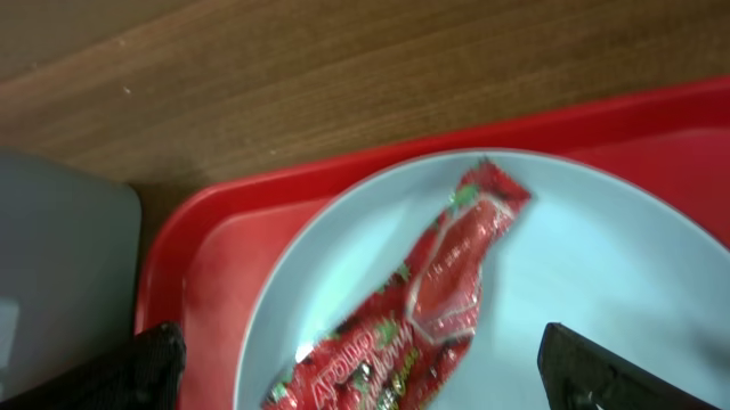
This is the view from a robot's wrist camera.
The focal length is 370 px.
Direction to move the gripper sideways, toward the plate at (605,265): right.
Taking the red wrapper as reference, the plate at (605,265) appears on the right side in the photo.
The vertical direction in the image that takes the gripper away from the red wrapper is up.
